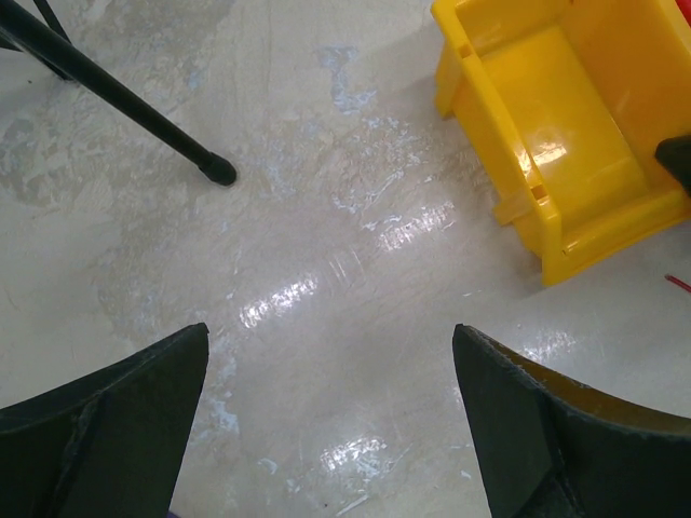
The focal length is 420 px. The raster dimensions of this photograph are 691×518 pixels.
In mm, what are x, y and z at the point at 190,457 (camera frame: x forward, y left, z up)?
(301, 117, -140)

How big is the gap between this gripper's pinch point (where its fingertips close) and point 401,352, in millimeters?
160

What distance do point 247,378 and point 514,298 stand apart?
0.652ft

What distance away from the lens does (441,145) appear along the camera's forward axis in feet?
1.010

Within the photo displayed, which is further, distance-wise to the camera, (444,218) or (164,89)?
(164,89)

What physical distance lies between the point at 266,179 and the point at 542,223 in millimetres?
193

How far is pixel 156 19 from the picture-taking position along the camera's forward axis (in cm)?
32.9

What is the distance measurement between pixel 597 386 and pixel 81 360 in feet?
1.223

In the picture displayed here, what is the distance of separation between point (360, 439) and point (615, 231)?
216 mm

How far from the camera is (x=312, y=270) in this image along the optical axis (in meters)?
0.306

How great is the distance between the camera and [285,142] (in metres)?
0.315

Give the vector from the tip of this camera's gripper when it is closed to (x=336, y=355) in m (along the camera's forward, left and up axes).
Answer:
(0.152, 0.003, -0.042)

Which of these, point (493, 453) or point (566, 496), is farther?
point (493, 453)

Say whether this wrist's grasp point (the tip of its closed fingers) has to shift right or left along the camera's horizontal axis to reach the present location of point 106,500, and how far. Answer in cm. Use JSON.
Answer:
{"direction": "left", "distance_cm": 4.2}

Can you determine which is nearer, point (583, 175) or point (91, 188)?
point (583, 175)

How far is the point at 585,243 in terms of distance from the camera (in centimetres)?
25.6

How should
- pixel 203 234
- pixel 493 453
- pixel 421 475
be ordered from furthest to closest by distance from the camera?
pixel 203 234, pixel 421 475, pixel 493 453

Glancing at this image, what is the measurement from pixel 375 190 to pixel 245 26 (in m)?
0.165

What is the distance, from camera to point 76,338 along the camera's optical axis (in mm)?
313

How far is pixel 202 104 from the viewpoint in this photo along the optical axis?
0.321m

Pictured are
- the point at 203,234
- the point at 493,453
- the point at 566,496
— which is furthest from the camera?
the point at 203,234

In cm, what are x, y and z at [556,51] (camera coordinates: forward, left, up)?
(30.4, -14.9, 15.4)

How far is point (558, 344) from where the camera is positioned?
292 millimetres

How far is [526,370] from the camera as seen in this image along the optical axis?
9.9 cm

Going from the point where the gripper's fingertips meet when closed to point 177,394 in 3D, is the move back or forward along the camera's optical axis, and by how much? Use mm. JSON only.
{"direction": "back", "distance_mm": 28}

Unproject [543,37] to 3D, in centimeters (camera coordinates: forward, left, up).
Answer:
(30.4, -14.0, 16.5)

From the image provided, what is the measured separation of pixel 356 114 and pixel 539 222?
15.7cm
